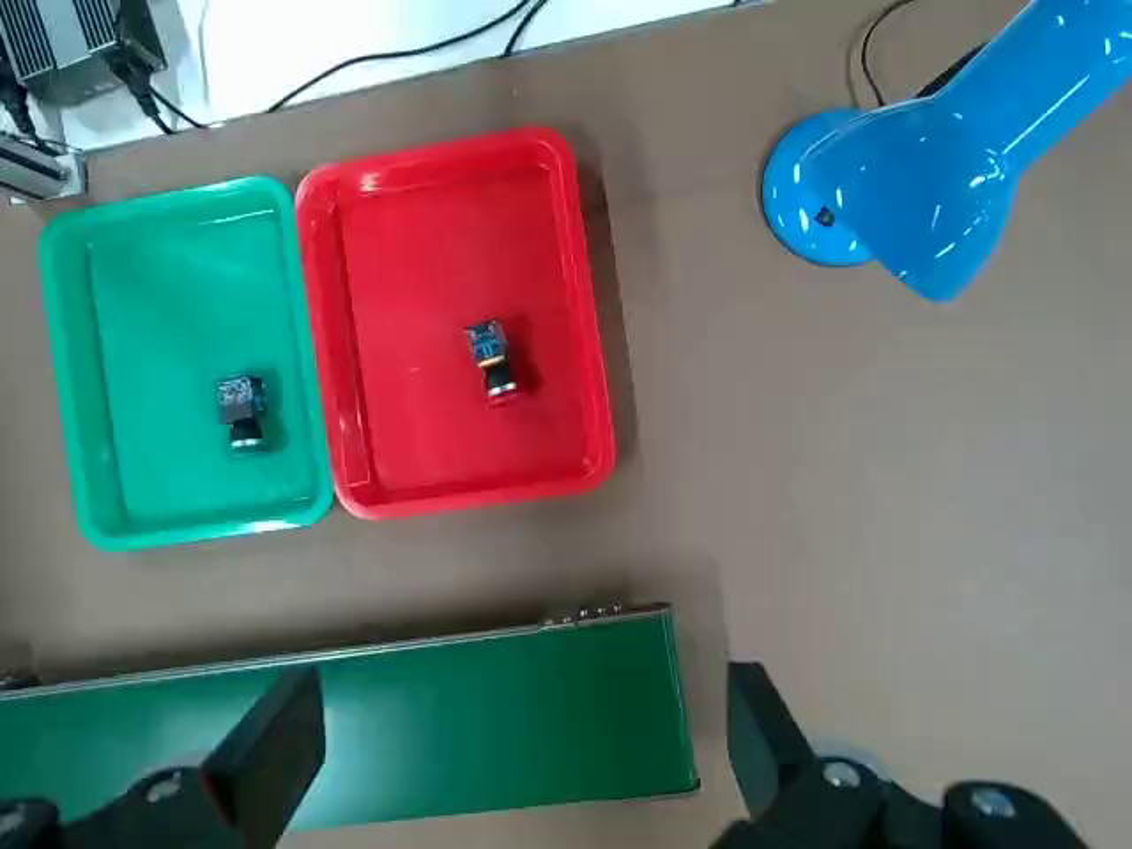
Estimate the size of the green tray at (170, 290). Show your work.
Actual size ≈ 32.7 cm
Edges: (161, 195), (208, 537)
Size in the image = √((208 - 161)² + (537 - 195)²) = 345 px
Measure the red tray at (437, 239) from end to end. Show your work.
Actual size ≈ 32.8 cm
Edges: (430, 148), (480, 505)
Size in the image = √((480 - 430)² + (505 - 148)²) = 360 px
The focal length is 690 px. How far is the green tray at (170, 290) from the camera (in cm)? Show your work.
Depth = focal length · actual size / size in the image = 690 · 32.7 / 345 = 65.4 cm
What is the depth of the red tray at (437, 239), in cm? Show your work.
Depth = focal length · actual size / size in the image = 690 · 32.8 / 360 = 62.9 cm
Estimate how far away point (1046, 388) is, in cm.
60.7
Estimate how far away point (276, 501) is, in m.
0.669
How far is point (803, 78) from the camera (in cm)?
61.9
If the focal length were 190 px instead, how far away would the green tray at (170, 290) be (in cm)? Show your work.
Depth = focal length · actual size / size in the image = 190 · 32.7 / 345 = 18.0 cm
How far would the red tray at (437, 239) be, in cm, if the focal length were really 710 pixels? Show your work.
Depth = focal length · actual size / size in the image = 710 · 32.8 / 360 = 64.7 cm
